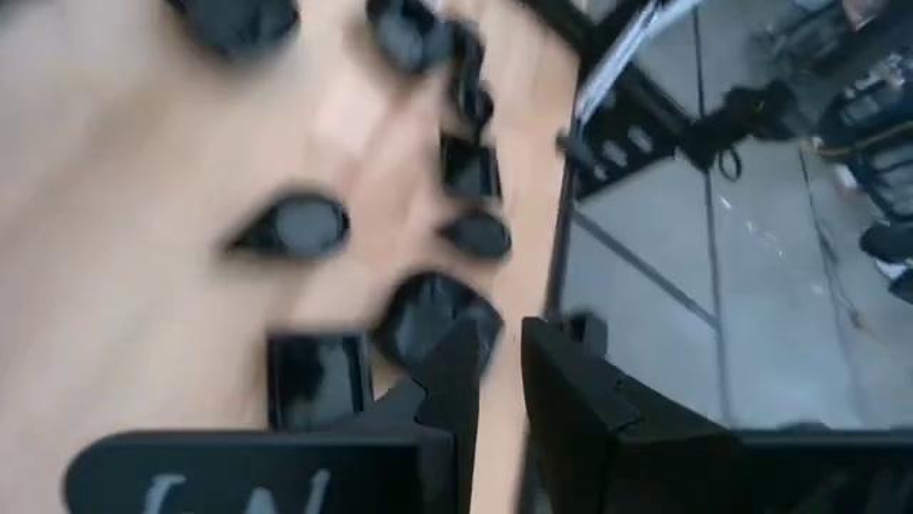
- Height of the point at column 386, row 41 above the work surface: 0.019 metres
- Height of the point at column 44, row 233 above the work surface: 0.000 metres
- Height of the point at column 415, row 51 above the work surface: 0.022 metres
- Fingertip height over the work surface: 0.200 metres
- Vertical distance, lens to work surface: 0.282 metres
